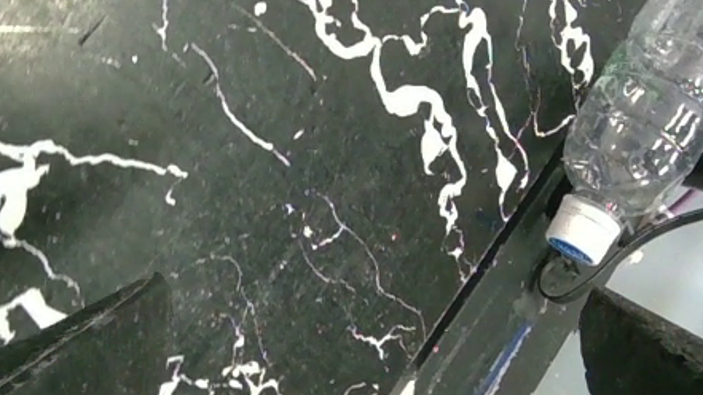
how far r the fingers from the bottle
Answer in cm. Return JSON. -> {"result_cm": 24.0}
